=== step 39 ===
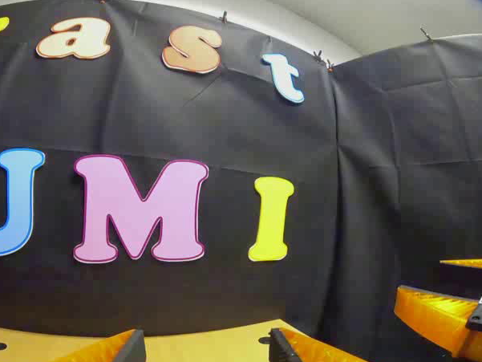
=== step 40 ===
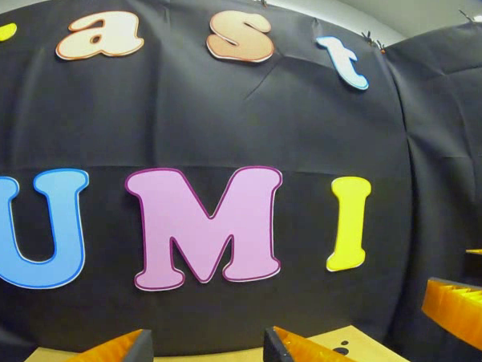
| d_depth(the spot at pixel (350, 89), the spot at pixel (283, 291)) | 6 inches |
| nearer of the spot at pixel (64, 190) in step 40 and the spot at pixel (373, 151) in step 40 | the spot at pixel (64, 190) in step 40 |
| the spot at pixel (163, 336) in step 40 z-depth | 22 inches |
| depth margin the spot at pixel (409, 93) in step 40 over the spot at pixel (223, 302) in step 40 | 10 inches |
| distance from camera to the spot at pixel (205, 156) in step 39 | 30 inches |
